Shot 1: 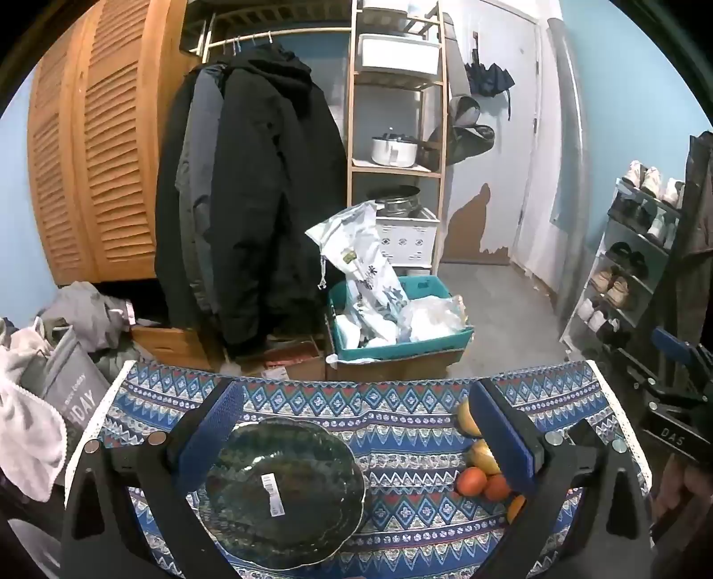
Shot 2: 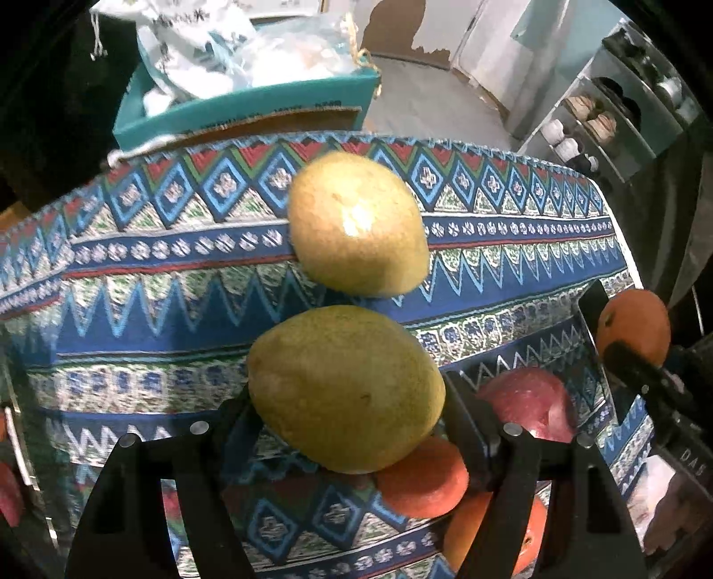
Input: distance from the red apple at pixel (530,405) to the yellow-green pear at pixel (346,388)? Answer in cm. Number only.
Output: 9.9
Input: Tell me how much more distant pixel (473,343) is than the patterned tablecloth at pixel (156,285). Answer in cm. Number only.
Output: 4.9
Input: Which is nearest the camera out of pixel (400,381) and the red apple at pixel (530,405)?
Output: pixel (400,381)
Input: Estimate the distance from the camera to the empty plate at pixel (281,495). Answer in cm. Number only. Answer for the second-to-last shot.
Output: 32.3
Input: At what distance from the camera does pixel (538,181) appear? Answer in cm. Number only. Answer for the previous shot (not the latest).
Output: 141.1
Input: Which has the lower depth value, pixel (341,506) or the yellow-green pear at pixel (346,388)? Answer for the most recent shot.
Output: yellow-green pear at pixel (346,388)
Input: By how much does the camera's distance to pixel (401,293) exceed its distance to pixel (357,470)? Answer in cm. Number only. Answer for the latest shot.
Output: 5.5
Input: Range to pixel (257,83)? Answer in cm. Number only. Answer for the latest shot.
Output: 24.8
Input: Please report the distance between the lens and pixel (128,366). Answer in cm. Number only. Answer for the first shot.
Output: 45.2
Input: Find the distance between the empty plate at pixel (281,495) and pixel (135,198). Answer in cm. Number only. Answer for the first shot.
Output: 78.5
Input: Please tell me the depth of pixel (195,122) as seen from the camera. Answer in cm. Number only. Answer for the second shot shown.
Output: 22.8
